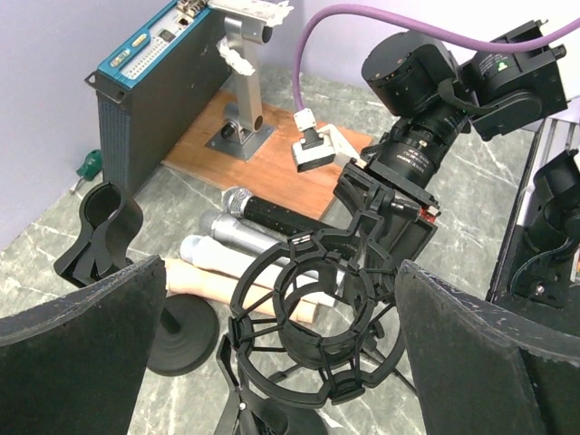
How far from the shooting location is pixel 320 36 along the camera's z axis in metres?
0.828

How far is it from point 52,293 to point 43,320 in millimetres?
590

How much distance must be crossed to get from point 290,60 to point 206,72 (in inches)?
11.99

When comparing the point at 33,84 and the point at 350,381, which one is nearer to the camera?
the point at 350,381

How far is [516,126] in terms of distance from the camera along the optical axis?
35.5 centimetres

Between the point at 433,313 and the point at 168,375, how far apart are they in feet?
1.525

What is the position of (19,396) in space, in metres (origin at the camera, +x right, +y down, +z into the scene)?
(-0.049, 0.033, 0.071)

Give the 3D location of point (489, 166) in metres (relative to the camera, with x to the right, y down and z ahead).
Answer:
(0.340, -0.087, 0.657)

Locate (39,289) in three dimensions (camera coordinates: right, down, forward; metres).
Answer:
(-0.378, 0.109, 0.591)

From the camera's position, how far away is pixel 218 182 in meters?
0.675

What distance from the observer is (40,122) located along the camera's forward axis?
627mm

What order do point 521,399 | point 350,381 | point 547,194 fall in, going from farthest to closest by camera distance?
1. point 547,194
2. point 350,381
3. point 521,399

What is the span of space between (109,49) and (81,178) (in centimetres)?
23.6

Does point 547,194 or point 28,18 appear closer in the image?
point 547,194

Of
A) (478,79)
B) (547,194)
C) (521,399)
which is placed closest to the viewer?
(521,399)

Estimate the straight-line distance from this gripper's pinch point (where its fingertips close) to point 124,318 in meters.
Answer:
0.058

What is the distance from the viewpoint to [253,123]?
0.669m

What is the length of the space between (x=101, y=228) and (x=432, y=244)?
44.4cm

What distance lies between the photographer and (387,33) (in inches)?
29.48

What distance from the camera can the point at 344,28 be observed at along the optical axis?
0.784 m

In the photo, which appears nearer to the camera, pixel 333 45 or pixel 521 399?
pixel 521 399

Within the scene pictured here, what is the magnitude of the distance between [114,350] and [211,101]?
0.766 meters

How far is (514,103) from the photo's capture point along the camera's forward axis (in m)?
0.334

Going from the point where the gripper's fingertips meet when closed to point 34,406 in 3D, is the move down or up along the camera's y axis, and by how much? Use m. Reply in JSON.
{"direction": "down", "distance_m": 0.018}

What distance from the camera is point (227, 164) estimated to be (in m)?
0.697

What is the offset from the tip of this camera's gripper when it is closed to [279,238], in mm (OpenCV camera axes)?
(-12, 14, 449)

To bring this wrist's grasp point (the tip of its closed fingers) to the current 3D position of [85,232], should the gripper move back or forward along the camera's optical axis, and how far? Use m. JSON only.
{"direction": "forward", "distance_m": 0.195}
